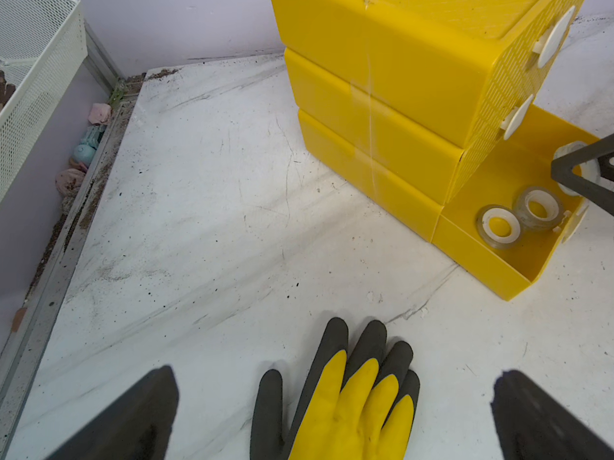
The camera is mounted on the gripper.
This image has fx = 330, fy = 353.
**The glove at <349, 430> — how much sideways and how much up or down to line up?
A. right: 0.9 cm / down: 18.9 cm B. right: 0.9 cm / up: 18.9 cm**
A.

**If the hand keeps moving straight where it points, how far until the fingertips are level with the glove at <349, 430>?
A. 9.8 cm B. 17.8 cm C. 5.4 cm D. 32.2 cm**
A.

